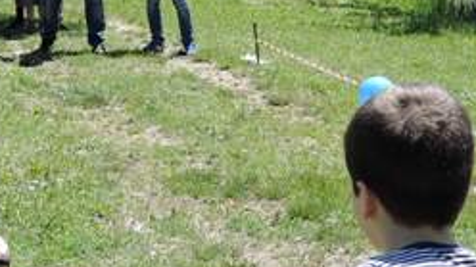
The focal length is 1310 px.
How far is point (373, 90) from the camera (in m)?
10.016
